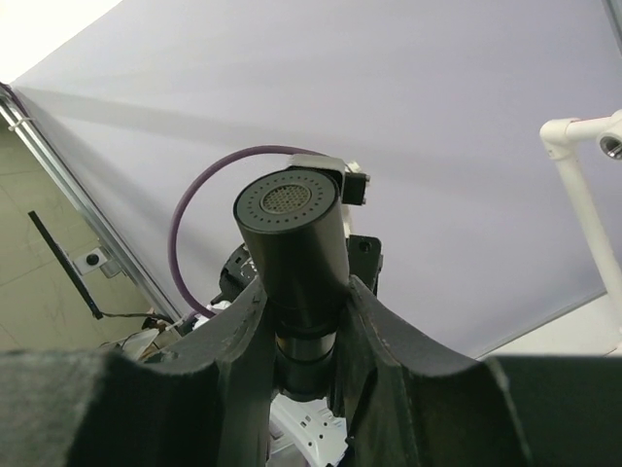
Tell me the distance from the viewpoint to the short stubby black cylinder at <290, 244>.
Options: 0.05 metres | 0.10 metres
0.10 metres
In terms of depth, which comes first from the camera: the spot at <155, 225> or the spot at <569, 391>?
Options: the spot at <155, 225> | the spot at <569, 391>
the spot at <569, 391>
the camera and the spot at <110, 119> more than 1.7 metres apart?
Options: No | Yes
No
Who's farther from the camera here, the spot at <481, 228> or the spot at <223, 322>?
Options: the spot at <223, 322> | the spot at <481, 228>
the spot at <481, 228>
depth of the spot at <172, 118>
Options: 0.33 metres | 0.71 metres | 1.55 metres
0.71 metres
Estimate the camera's range to the spot at <133, 227>.
Options: 0.20 metres | 0.77 metres | 1.50 metres | 0.40 metres
0.77 metres
How distant is the short stubby black cylinder at <290, 244> from the spot at <569, 391>?
Options: 0.15 metres | 0.07 metres | 0.30 metres
0.07 metres
